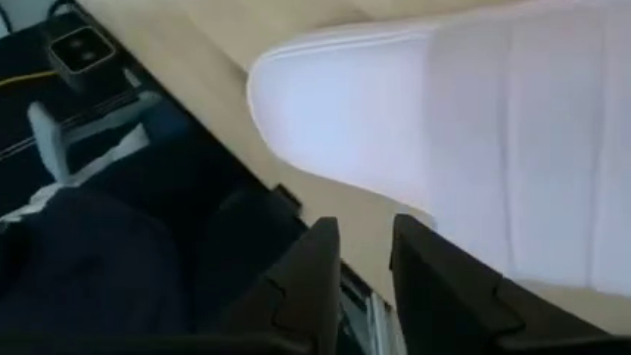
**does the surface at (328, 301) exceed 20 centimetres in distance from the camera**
No

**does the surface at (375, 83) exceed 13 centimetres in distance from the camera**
Yes

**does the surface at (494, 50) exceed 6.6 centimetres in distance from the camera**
Yes

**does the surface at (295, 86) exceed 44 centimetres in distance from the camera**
No

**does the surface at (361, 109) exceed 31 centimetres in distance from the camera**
No

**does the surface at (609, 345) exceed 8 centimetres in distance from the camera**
No

